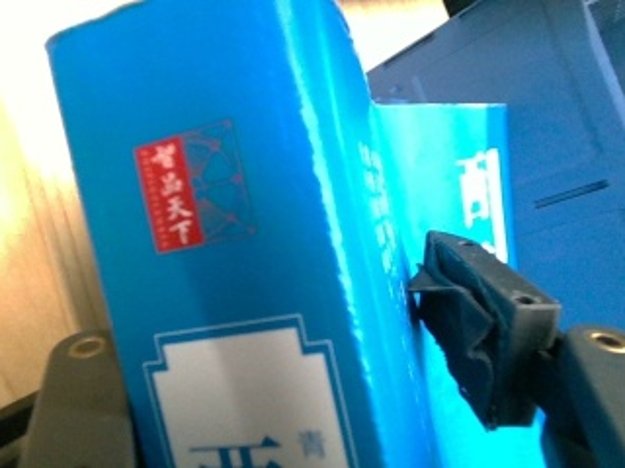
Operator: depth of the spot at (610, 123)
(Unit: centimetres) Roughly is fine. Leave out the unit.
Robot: 16
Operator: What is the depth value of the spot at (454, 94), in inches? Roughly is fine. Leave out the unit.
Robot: 7
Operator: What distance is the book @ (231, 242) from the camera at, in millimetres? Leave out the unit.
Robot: 44
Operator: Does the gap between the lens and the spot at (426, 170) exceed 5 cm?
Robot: Yep.
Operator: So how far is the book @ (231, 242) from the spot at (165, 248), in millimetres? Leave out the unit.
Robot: 8
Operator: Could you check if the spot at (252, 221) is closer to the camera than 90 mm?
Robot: Yep.
